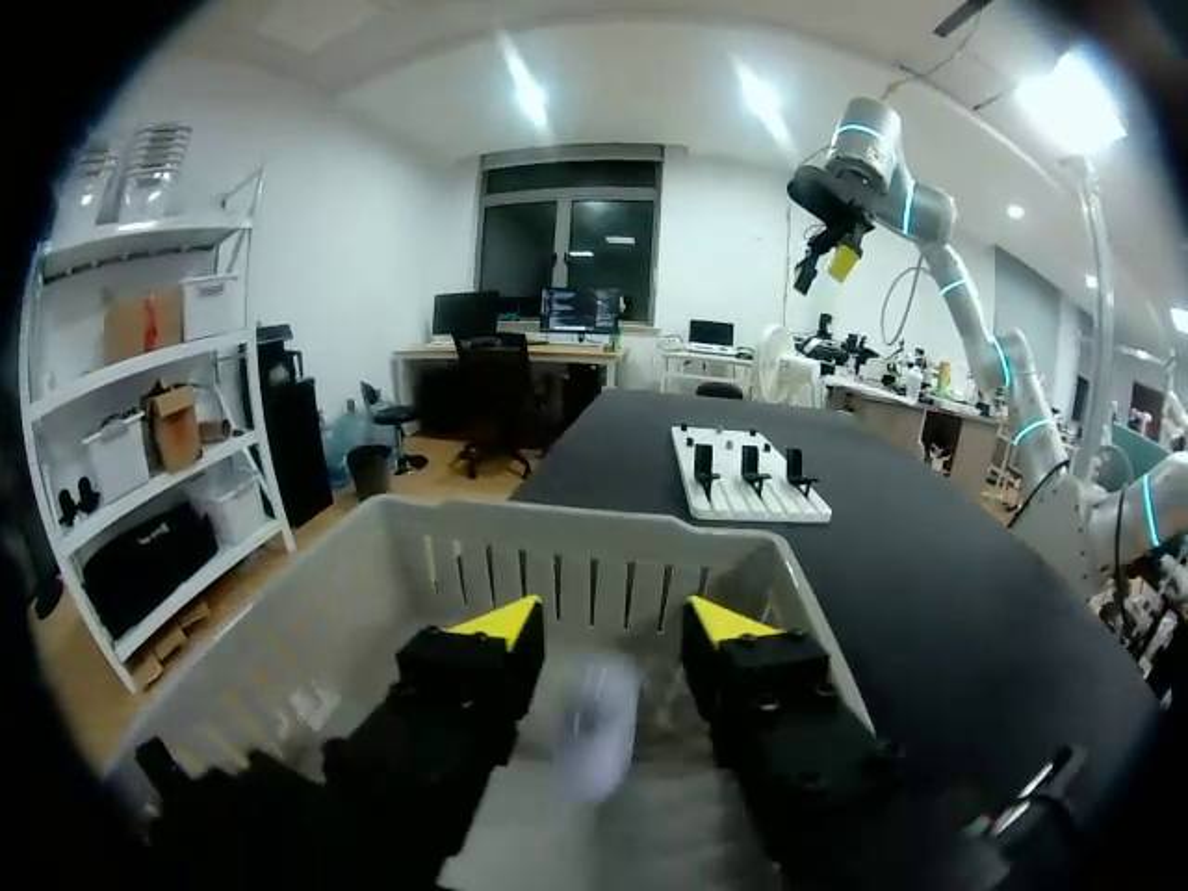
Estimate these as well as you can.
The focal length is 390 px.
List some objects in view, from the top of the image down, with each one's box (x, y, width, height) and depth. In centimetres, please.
1. computer monitor: [540, 288, 82, 46], 273.8 cm
2. computer monitor: [433, 291, 66, 47], 280.3 cm
3. computer monitor: [689, 319, 44, 28], 279.9 cm
4. white fan: [752, 325, 68, 82], 143.6 cm
5. black office chair: [455, 332, 80, 147], 209.6 cm
6. wooden desk: [392, 343, 230, 62], 238.6 cm
7. black office chair: [696, 381, 48, 20], 231.4 cm
8. black office chair: [360, 382, 69, 93], 211.0 cm
9. black trash can: [347, 444, 45, 57], 178.2 cm

